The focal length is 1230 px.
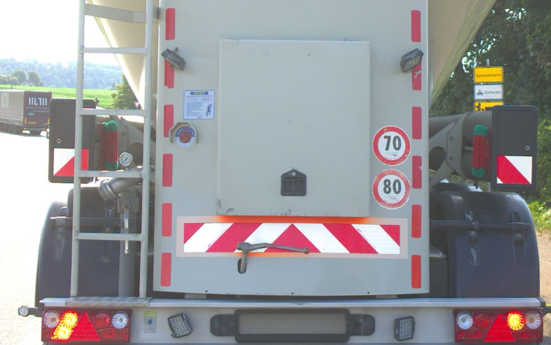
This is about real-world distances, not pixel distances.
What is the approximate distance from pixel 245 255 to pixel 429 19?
4.81ft

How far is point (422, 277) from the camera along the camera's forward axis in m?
5.91

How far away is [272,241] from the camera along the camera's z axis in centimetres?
584

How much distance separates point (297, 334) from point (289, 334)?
0.05 metres

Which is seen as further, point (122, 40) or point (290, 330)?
point (122, 40)

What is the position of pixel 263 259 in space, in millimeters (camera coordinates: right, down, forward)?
(-57, 411, 5878)

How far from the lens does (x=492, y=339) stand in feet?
19.1

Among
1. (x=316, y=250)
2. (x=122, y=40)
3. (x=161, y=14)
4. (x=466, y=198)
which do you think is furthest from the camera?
(x=466, y=198)

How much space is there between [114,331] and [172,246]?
0.49 metres

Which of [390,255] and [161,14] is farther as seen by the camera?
[161,14]

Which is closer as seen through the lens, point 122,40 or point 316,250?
point 316,250

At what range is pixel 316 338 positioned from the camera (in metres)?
5.90

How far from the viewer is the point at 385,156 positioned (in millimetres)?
5923

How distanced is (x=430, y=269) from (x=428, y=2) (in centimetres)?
131

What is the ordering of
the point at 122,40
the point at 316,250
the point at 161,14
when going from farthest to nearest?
the point at 122,40 > the point at 161,14 > the point at 316,250

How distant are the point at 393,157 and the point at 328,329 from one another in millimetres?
890

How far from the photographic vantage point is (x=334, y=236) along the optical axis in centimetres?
584

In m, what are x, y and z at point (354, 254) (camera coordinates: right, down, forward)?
(0.38, 0.39, 5.88)

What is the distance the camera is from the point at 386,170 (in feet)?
19.5

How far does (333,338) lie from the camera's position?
5883 millimetres

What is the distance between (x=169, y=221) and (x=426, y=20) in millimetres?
1648

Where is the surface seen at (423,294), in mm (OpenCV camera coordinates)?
(710, 583, 5900)

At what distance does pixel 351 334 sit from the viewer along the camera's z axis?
5.91 meters
